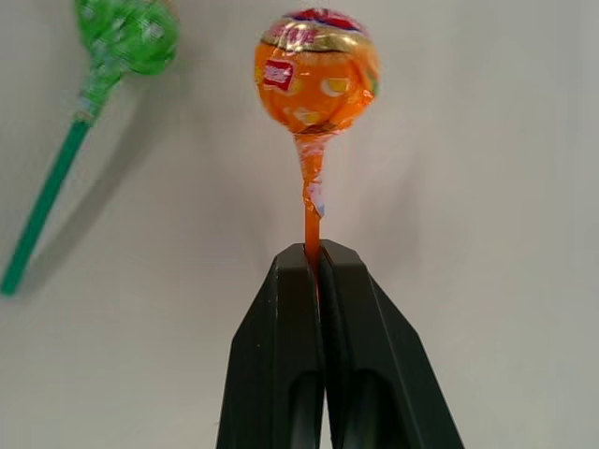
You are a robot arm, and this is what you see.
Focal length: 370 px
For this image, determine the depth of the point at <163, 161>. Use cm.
12.3cm

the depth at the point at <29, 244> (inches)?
4.5in

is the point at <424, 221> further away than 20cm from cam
no

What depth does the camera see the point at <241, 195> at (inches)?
4.8in

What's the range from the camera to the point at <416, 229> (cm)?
13.9cm

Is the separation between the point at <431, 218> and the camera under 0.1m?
no

